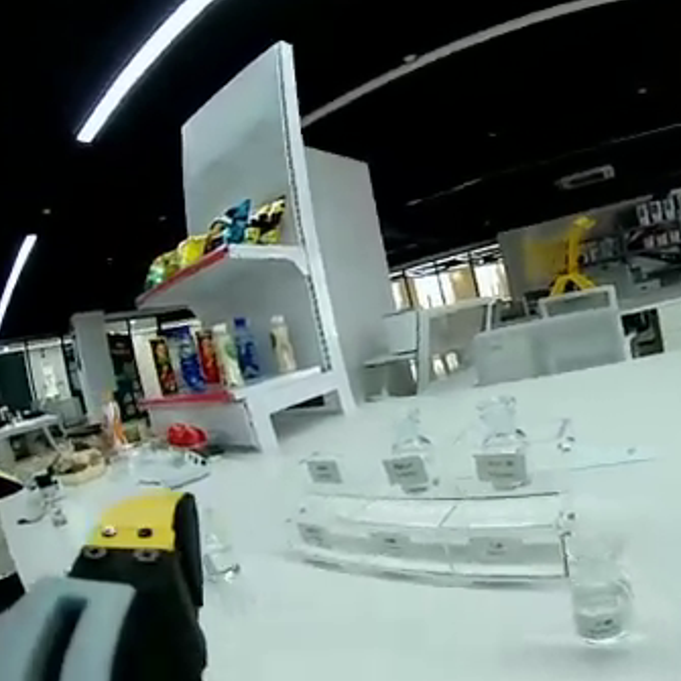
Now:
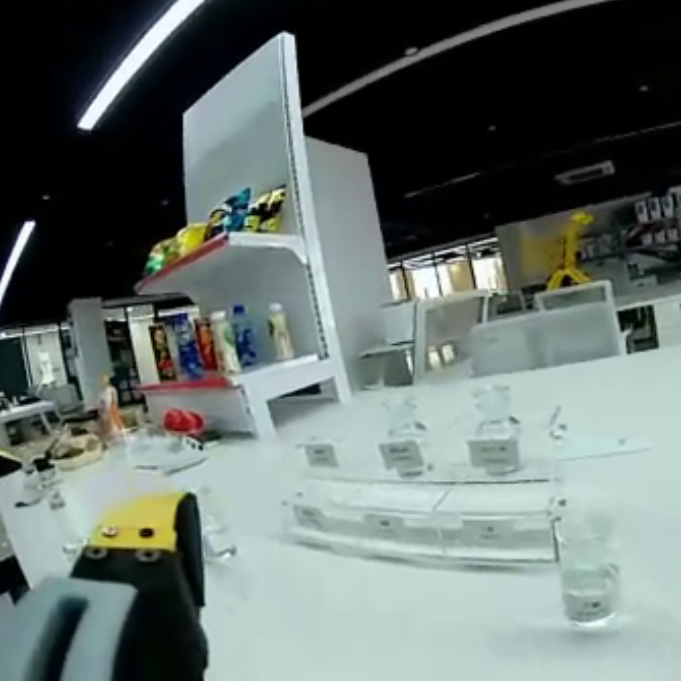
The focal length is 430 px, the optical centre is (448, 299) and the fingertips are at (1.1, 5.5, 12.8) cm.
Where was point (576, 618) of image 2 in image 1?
[587, 636]
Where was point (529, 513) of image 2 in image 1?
[538, 527]
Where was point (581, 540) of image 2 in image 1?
[592, 558]
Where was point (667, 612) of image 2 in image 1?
[678, 629]
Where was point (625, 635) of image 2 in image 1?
[636, 653]
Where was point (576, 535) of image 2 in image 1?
[587, 552]
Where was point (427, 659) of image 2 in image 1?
[435, 680]
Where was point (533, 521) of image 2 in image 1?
[542, 535]
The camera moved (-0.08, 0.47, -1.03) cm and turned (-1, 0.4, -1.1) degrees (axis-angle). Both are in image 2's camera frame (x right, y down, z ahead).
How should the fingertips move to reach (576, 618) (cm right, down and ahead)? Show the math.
Same point in image 1: (587, 636)
Lens distortion: too large to triangulate
Depth ~ 23.2 cm
Right of the camera ~ 9.0 cm
Down from the camera ~ 22.6 cm
From the fingertips = (right, down, depth) - fingertips = (9.0, 22.6, 23.2) - (1.1, 5.5, 12.8) = (7.9, 17.1, 10.4) cm
Between the fingers? no
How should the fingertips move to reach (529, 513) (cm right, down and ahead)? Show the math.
Same point in image 1: (538, 527)
Lens distortion: too large to triangulate
Depth ~ 35.0 cm
Right of the camera ~ 7.3 cm
Down from the camera ~ 19.3 cm
From the fingertips = (right, down, depth) - fingertips = (7.3, 19.3, 35.0) - (1.1, 5.5, 12.8) = (6.2, 13.8, 22.2) cm
Between the fingers? no
